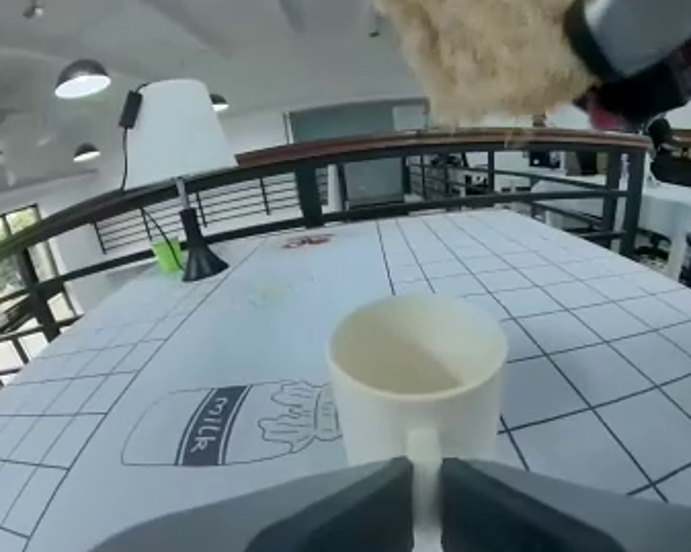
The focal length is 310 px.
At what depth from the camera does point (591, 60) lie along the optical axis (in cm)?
5.8

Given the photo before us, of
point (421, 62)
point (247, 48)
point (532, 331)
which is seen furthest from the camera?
point (247, 48)

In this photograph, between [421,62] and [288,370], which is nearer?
[421,62]

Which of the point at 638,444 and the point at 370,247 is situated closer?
the point at 638,444

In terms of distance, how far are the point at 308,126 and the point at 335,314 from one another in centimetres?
605.5

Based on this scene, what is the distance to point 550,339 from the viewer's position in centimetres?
24.5

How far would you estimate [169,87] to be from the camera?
49.6 cm

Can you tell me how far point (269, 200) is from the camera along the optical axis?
5930mm

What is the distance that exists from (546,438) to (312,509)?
6.65 inches

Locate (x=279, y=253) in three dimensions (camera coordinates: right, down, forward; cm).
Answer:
(-14.3, -4.9, 69.1)

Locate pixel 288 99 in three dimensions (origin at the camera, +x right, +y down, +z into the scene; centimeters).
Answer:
(-110.4, -309.9, 528.3)

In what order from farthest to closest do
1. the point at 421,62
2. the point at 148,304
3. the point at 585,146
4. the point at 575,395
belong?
1. the point at 585,146
2. the point at 148,304
3. the point at 575,395
4. the point at 421,62

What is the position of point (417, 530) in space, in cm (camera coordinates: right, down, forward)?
(2.2, 9.5, 9.1)

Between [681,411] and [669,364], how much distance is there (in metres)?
0.061

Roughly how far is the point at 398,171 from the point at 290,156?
5.356 meters

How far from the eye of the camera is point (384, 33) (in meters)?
4.665

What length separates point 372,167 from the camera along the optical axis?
585.7 centimetres

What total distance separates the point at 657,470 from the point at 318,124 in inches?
249.47

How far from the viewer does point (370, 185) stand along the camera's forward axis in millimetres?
5973

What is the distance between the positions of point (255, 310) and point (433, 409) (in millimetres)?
356

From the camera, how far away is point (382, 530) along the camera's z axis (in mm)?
75

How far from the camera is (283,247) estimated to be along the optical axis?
73.8 centimetres

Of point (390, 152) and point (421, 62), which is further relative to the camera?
point (390, 152)
